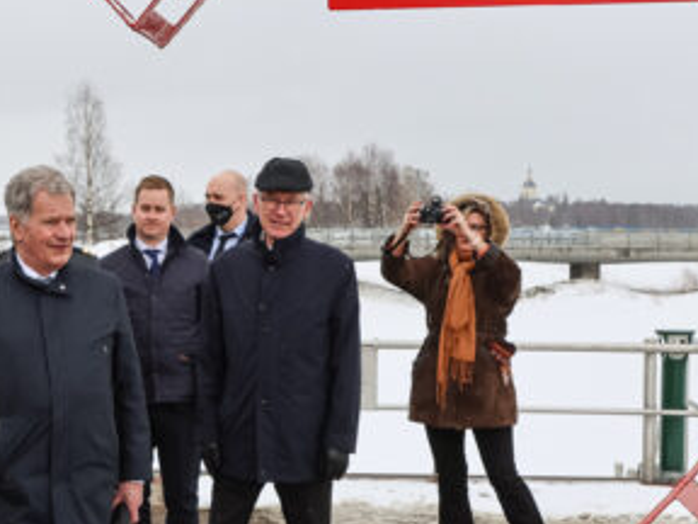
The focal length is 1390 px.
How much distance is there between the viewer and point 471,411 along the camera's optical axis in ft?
22.9

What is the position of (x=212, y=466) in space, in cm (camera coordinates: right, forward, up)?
(-56, 563, -83)

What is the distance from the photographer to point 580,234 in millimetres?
70448

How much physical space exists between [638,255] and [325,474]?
58.5 meters

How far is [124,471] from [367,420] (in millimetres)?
11673

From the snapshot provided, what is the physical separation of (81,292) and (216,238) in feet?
8.92

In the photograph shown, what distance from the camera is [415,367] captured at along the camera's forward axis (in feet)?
24.5

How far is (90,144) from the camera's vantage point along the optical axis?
77.4m

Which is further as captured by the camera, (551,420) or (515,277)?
(551,420)

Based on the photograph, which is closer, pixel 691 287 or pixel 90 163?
pixel 691 287

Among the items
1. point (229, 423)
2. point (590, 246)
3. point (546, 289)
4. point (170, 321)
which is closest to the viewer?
point (229, 423)

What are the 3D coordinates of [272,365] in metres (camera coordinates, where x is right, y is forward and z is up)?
(-0.30, 5.43, -0.40)

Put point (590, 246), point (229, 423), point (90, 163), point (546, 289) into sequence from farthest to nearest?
point (90, 163), point (590, 246), point (546, 289), point (229, 423)

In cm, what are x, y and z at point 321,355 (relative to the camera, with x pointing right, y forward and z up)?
(-11, 548, -37)

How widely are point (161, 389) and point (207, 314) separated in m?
1.08

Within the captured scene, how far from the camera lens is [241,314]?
5.50m

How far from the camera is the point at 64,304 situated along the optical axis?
4.48 meters

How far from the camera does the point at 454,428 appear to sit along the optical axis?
23.2 ft

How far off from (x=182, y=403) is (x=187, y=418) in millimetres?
112

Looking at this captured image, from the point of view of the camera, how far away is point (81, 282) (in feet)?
14.9

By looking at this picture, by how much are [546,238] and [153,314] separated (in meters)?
61.8

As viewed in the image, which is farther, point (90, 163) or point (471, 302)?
point (90, 163)

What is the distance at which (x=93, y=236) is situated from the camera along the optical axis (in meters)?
60.8
